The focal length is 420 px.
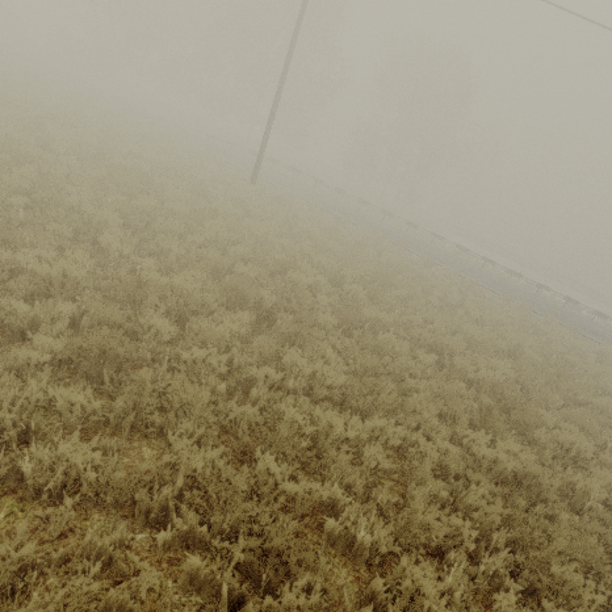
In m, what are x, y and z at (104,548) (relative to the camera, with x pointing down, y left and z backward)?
(1.86, 1.53, -3.24)

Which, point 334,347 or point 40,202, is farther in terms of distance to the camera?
point 40,202

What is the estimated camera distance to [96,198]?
9802mm

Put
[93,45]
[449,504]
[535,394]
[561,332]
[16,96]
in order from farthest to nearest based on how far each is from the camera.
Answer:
[93,45] > [16,96] > [561,332] > [535,394] > [449,504]

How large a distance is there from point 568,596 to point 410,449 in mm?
2421

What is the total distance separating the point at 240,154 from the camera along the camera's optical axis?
34.2m

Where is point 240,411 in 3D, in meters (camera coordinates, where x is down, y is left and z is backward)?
(1.30, 0.77, -5.11)

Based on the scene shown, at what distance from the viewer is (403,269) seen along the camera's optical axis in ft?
53.9

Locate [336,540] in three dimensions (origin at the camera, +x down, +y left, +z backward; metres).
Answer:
(2.37, -0.32, -4.04)

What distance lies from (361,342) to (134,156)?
12.9 m

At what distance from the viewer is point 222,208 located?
14.5 metres

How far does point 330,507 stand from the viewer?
4.46 meters

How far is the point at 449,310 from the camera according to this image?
44.5ft

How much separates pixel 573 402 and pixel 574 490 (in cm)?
390

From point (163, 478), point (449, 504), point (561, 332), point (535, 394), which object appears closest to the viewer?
point (163, 478)

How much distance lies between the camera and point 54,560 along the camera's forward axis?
315 centimetres

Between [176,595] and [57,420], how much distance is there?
2328 mm

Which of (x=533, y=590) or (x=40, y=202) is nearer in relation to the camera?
(x=533, y=590)

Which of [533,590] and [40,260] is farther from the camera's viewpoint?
[40,260]

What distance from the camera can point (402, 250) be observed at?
21.4m

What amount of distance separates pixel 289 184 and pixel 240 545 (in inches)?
1049

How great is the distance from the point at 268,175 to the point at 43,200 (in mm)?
20502

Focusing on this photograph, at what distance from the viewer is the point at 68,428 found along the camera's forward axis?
4412mm
